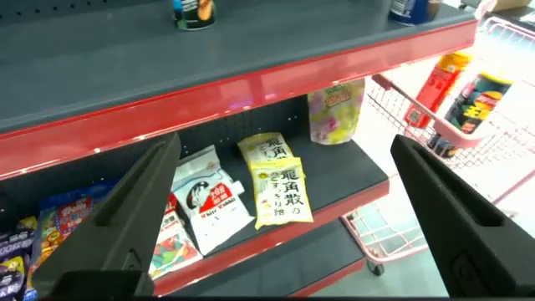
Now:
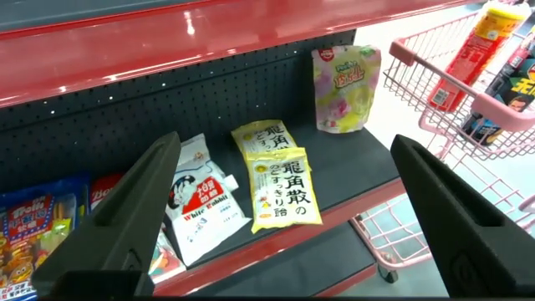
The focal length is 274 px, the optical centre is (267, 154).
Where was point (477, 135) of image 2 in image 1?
[441, 149]
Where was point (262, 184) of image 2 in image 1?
[263, 188]
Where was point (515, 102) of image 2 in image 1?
[467, 124]
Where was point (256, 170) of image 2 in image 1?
[259, 176]
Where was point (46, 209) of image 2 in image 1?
[88, 208]
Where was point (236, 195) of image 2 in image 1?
[242, 197]
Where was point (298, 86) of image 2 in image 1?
[294, 104]
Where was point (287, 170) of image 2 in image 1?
[284, 176]
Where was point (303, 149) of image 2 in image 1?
[298, 158]
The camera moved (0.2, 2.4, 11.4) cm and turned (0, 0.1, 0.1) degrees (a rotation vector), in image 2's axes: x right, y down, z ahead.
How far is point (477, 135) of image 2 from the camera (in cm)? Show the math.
Same point in image 1: (441, 149)
Lens distortion: small
Without the rotation = (441, 149) rotated by (0, -0.1, -0.1) degrees = (440, 149)
Disparity in x = 440 - 477 = -37 px
Pixels from centre = 440 - 267 = 173 px
Depth = (focal length * move right - pixels from centre * move ahead) / disparity = (274 * 0.2 - 173 * 11.4) / (-37) = (54.8 - 1972.2) / (-37) = -1917.4 / (-37) = 51.8 cm
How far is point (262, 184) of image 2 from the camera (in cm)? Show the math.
Same point in image 1: (263, 188)
Lens distortion: small
Without the rotation = (263, 188) rotated by (0, -0.1, -0.1) degrees = (263, 188)
Disparity in y = 188 - 184 = 4 px, too small to triangulate
Depth ~ 55.0 cm
